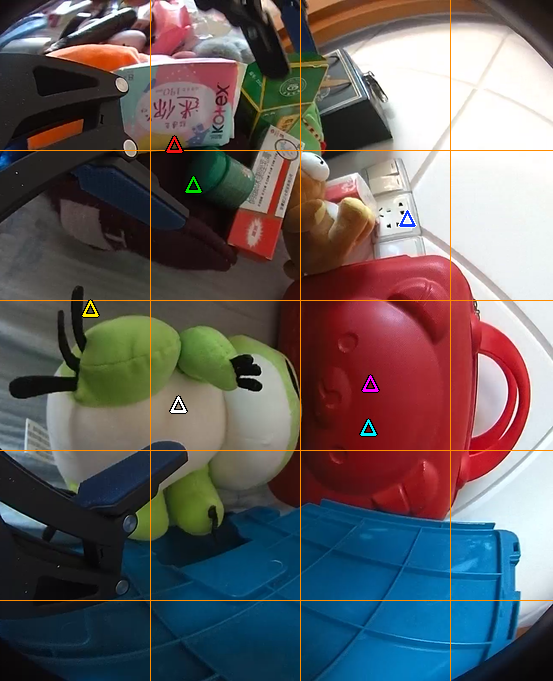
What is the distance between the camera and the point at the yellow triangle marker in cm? Judging by eye, the point at the yellow triangle marker is 17 cm from the camera.
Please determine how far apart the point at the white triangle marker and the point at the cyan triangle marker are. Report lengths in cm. The real-world distance between the point at the white triangle marker and the point at the cyan triangle marker is approximately 16 cm.
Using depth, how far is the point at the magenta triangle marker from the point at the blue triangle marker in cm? The Euclidean distance from the point at the magenta triangle marker to the point at the blue triangle marker measures 30 cm.
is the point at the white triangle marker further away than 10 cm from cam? Yes
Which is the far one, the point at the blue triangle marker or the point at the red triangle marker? Of the point at the blue triangle marker and the point at the red triangle marker, the one with the larger depth is the point at the blue triangle marker.
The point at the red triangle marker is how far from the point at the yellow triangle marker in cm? The real-world distance between the point at the yellow triangle marker and the point at the red triangle marker is approximately 14 cm.
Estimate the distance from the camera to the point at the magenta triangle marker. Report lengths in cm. The estimated depth of the point at the magenta triangle marker from the camera is 21 cm.
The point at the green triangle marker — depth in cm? The camera sees the point at the green triangle marker at a depth of 16 cm.
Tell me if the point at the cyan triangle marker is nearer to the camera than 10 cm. No
